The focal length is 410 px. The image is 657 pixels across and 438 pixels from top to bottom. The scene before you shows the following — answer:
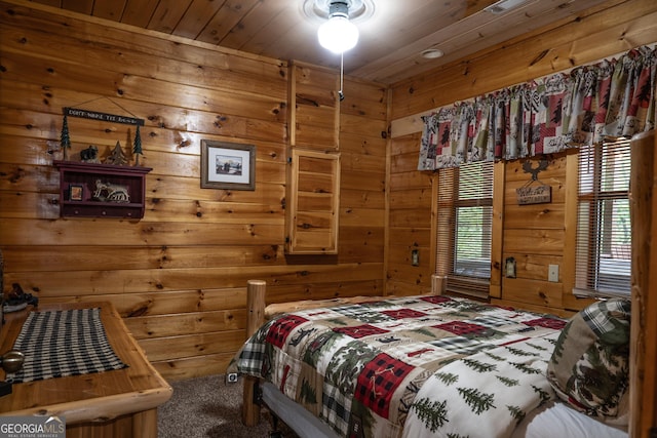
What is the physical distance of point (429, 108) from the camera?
3764 millimetres

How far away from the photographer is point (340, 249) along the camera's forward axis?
3.95 meters

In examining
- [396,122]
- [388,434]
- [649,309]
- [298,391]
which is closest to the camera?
[649,309]

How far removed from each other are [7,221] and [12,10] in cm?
137

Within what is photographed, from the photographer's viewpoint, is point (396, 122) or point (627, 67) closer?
point (627, 67)

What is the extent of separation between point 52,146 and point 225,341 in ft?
6.26

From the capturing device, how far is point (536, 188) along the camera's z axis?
289 centimetres

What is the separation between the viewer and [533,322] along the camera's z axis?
2.19 metres

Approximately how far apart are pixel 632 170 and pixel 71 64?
3.29 m

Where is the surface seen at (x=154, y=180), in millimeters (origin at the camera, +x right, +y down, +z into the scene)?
(-1311, -294, 3092)

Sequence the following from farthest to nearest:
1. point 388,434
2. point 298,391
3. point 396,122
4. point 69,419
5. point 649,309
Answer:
point 396,122 > point 298,391 > point 388,434 > point 69,419 > point 649,309

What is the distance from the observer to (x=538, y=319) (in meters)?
2.26

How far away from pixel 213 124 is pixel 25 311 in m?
1.86

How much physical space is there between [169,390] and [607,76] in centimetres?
282

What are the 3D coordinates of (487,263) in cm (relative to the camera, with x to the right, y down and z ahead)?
(126, 35, 327)

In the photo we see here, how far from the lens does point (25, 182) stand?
2.71m

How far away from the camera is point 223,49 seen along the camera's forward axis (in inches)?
132

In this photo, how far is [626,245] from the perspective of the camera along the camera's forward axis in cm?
242

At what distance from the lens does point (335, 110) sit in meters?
3.86

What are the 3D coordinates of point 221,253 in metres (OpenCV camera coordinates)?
(-0.88, 0.29, 3.35)

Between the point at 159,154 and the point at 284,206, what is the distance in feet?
3.64

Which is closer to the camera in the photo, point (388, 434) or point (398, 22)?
point (388, 434)

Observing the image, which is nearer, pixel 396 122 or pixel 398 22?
pixel 398 22
